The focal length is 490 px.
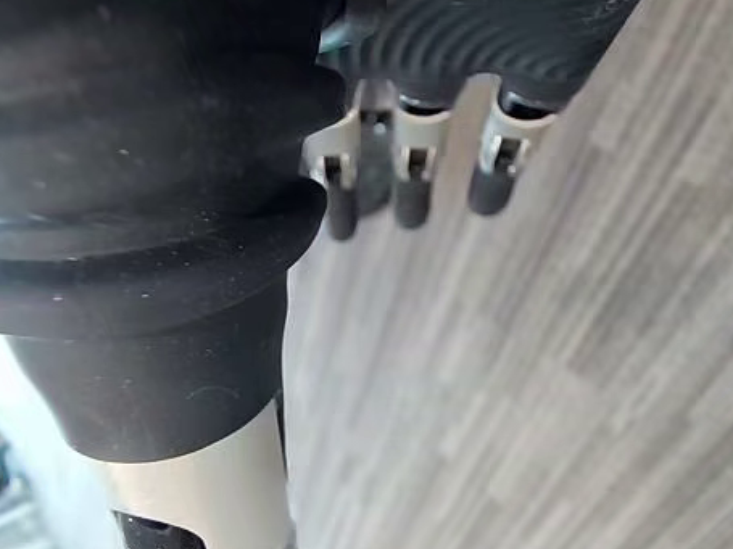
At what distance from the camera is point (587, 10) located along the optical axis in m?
0.089

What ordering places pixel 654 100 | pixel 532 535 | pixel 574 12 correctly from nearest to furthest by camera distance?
pixel 574 12 < pixel 654 100 < pixel 532 535

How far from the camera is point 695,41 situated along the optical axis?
1.580ft

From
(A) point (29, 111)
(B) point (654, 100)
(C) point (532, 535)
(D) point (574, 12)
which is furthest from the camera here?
(C) point (532, 535)

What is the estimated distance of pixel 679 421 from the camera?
0.564 metres

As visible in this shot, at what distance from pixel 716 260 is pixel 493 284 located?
0.269 m

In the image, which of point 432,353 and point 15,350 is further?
point 432,353

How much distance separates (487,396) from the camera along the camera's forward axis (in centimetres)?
75.1

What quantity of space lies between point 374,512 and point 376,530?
0.150 ft

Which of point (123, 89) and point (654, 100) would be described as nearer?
point (123, 89)

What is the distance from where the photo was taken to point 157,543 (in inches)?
2.64

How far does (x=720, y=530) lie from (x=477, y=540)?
0.393 metres

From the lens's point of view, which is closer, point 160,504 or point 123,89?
point 123,89

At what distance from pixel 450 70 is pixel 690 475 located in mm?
654

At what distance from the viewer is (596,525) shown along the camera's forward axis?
66.7 centimetres

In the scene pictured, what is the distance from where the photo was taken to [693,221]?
51.4 centimetres

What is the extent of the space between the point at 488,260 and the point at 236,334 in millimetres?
664

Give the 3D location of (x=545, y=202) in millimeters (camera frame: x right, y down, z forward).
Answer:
(231, -93, 622)

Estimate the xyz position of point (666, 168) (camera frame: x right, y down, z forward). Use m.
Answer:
(0.326, -0.116, 0.522)

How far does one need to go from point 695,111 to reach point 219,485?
0.591m

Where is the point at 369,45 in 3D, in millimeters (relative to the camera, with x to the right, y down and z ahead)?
(1, -44, 93)

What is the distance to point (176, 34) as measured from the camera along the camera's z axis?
45 millimetres

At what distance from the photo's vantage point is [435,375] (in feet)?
2.675
